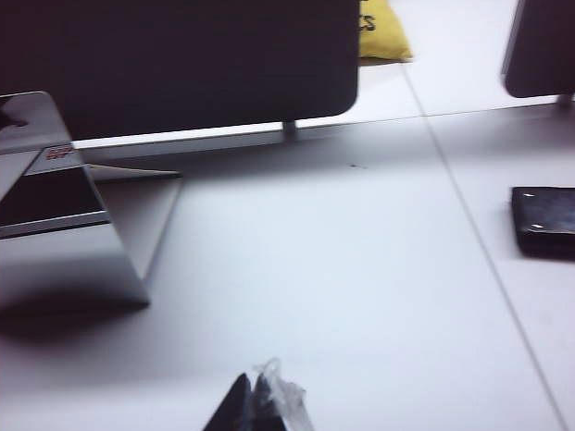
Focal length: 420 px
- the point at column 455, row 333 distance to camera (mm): 380
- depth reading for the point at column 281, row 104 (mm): 604
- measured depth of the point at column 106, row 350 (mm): 407
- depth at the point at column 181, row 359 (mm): 392
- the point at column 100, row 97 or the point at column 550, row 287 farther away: point at column 100, row 97
